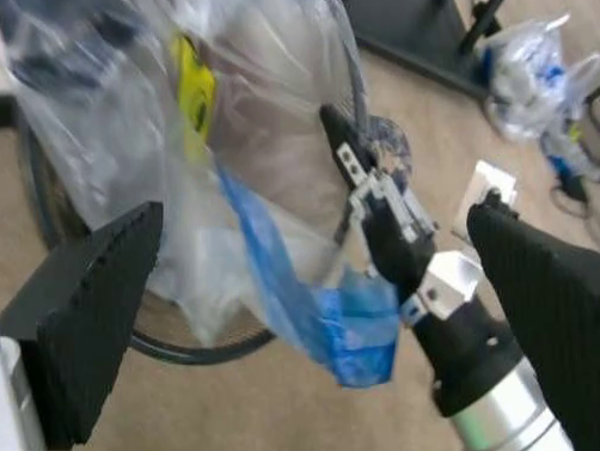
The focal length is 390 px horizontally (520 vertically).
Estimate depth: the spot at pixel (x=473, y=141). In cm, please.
130.2
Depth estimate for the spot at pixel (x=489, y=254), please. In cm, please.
11.7
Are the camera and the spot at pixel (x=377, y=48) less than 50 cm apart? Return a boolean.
false
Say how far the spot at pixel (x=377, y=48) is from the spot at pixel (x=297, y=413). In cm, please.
82.0
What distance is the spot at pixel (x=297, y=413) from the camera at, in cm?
61.5
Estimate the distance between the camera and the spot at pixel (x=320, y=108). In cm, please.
32.3
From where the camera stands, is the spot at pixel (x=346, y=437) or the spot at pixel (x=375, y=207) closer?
spot at pixel (x=375, y=207)
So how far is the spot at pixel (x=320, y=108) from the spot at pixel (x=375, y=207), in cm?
7.7
